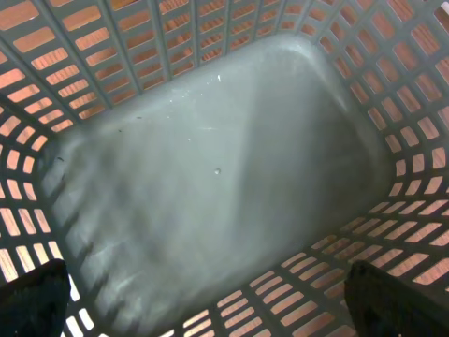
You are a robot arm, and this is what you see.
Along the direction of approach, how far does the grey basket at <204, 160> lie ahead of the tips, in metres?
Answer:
0.208 m from the fingertips.
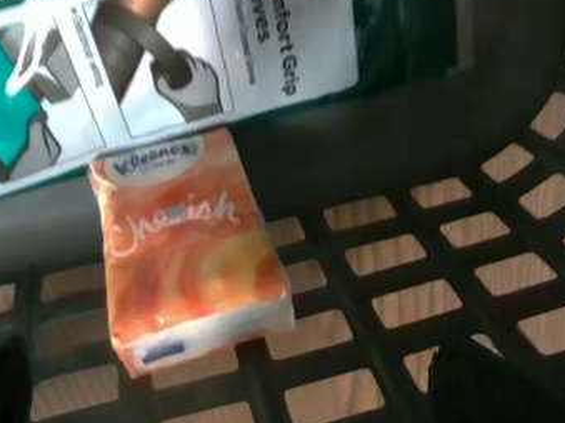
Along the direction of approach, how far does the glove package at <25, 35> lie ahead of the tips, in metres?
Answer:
0.095 m from the fingertips.
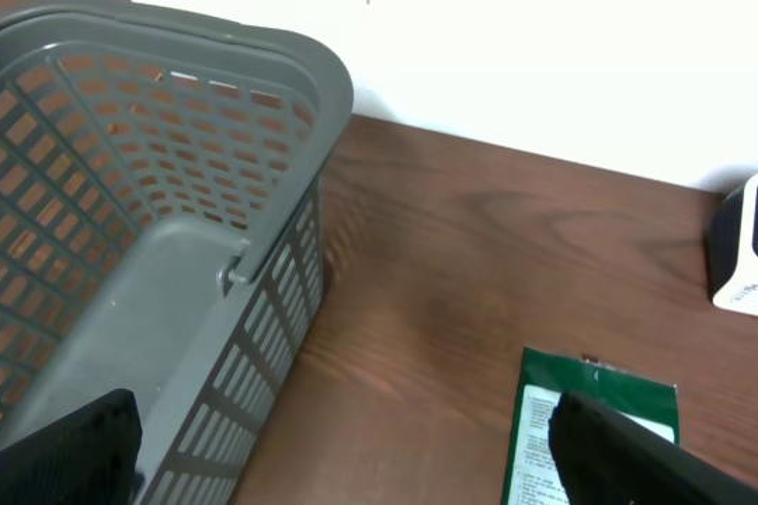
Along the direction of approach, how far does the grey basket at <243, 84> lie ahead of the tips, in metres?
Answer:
0.272 m from the fingertips.
